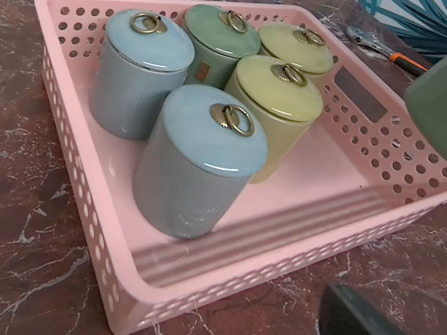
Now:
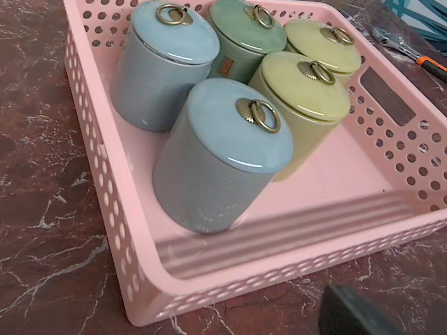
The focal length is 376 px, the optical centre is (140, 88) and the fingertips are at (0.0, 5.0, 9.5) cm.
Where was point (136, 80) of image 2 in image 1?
[113, 89]
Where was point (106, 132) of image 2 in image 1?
[81, 143]
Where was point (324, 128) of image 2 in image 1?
[298, 129]
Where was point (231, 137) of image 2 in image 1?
[206, 142]
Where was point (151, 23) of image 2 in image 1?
[125, 32]
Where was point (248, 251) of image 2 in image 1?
[229, 254]
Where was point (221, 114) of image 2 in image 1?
[196, 120]
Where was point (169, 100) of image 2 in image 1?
[146, 107]
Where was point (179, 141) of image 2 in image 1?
[157, 148]
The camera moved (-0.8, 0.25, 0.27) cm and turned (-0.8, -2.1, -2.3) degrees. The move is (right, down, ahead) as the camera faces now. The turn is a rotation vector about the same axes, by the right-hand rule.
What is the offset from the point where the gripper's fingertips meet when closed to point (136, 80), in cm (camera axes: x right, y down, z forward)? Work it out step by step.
Same point in image 1: (113, 89)
Lens distortion: small
Without the rotation = (113, 89) rotated by (0.8, 2.1, 2.3) degrees = (127, 83)
Disparity in x = 127 - 136 = -9 px, too small to triangulate
Estimated depth ≈ 32.2 cm
Right of the camera = (x - centre x) · depth / focal length = (136 - 140) · 32.2 / 376 = -0.3 cm
Down from the camera = (y - centre y) · depth / focal length = (80 - 88) · 32.2 / 376 = -0.7 cm
From the fingertips = (right, down, depth) - fingertips = (-0.3, -0.7, 32.2) - (0.0, 5.0, 9.5) = (-0.3, -5.7, 22.7) cm
If I closed now, would that point be between the fingertips? no
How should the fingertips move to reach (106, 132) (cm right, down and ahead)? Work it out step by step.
Same point in image 1: (81, 143)
Lens distortion: small
Without the rotation = (81, 143) rotated by (0.8, 2.1, 2.3) degrees = (93, 135)
Disparity in x = 93 - 106 = -13 px
Pixels from centre = 93 - 140 = -47 px
Depth = (focal length · move right - pixels from centre · move ahead) / disparity = (376 · (-0.8) - (-47) · 0.27) / (-13) = (-300.8 - (-12.69)) / (-13) = -288.11 / (-13) = 22.2 cm
Right of the camera ≈ -2.0 cm
Down from the camera ≈ 2.4 cm
From the fingertips = (right, down, depth) - fingertips = (-2.0, 2.4, 22.2) - (0.0, 5.0, 9.5) = (-2.0, -2.6, 12.7) cm
If I closed now, would that point be between the fingertips? no
